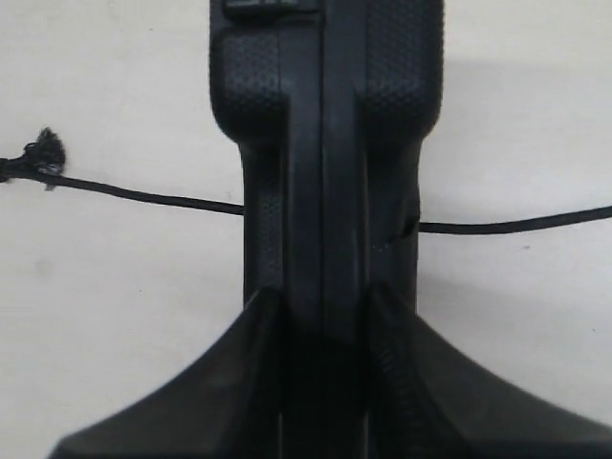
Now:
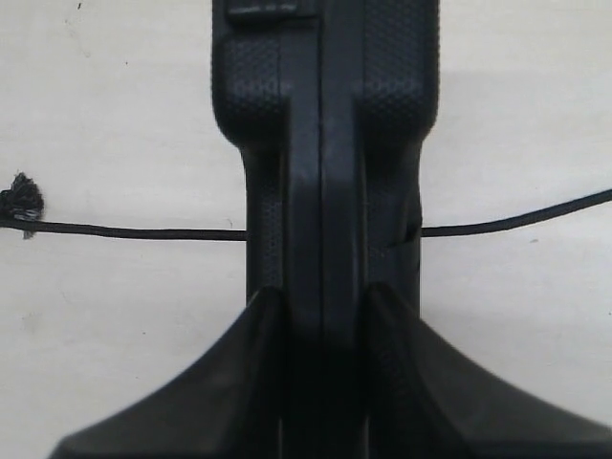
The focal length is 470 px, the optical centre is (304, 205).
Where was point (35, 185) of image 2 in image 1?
[59, 141]
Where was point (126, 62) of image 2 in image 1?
[149, 30]
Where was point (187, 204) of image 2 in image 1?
[193, 173]
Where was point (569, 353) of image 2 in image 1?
[550, 365]
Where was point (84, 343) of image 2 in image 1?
[90, 293]
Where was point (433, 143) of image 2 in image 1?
[436, 136]
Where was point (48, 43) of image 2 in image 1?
[80, 6]
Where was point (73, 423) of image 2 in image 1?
[74, 363]
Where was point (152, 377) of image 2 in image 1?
[147, 331]
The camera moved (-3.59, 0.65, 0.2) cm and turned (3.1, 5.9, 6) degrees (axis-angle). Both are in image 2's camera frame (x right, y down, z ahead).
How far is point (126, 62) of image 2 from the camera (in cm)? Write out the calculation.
In image 1: (149, 30)
Lens distortion: small
Without the rotation = (149, 30) rotated by (-3.1, -5.9, -6) degrees = (80, 72)
Parallax in x = 80 - 126 = -46 px
Pixels from centre = 80 - 304 = -224 px
Depth = (focal length * move right - pixels from centre * move ahead) / parallax = (470 * (-3.59) - (-224) * 0.2) / (-46) = (-1687.3 - (-44.8)) / (-46) = -1642.5 / (-46) = 35.7 cm
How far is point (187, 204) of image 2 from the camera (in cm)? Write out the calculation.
In image 1: (193, 173)
Lens distortion: small
Without the rotation = (193, 173) rotated by (-3.1, -5.9, -6) degrees = (139, 213)
Parallax in x = 139 - 187 = -48 px
Pixels from centre = 139 - 304 = -165 px
Depth = (focal length * move right - pixels from centre * move ahead) / parallax = (470 * (-3.59) - (-165) * 0.2) / (-48) = (-1687.3 - (-33)) / (-48) = -1654.3 / (-48) = 34.5 cm
